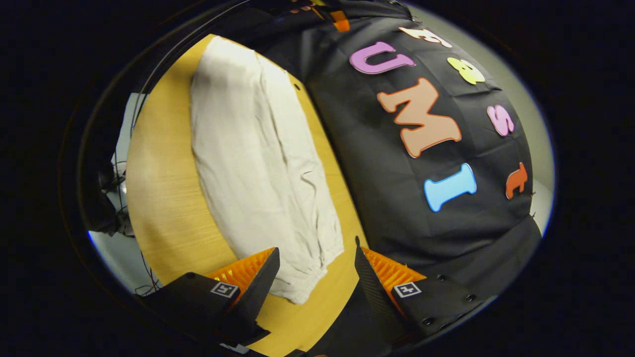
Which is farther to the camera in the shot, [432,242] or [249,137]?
[432,242]

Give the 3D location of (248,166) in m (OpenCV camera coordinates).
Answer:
(-0.130, -0.033, 0.274)

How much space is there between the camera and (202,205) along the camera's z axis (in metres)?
0.175

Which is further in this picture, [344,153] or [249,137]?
[344,153]

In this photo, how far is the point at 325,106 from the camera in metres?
0.791

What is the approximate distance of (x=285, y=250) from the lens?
0.886 ft

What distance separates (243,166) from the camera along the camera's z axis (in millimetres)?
265

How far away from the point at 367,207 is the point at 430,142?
0.473 meters

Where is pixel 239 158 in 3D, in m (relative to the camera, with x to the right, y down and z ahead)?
(-0.143, -0.049, 0.261)

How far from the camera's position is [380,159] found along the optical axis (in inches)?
27.63

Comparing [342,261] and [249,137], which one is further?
[342,261]

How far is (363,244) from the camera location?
0.748m

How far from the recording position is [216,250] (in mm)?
165

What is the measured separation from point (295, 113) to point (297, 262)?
1.920 ft

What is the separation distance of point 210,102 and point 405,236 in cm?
93.1

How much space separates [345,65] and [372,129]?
0.452 m

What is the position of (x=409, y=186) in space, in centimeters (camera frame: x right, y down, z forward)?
(42.2, 2.3, 65.3)

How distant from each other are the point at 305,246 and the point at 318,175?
0.295 m

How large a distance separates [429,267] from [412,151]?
0.779 metres

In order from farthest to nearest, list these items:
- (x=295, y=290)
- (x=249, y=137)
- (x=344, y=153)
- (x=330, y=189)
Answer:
(x=344, y=153), (x=330, y=189), (x=249, y=137), (x=295, y=290)

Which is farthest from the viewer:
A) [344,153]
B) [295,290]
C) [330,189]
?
[344,153]

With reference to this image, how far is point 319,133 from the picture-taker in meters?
0.776

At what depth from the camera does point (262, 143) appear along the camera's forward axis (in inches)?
13.06
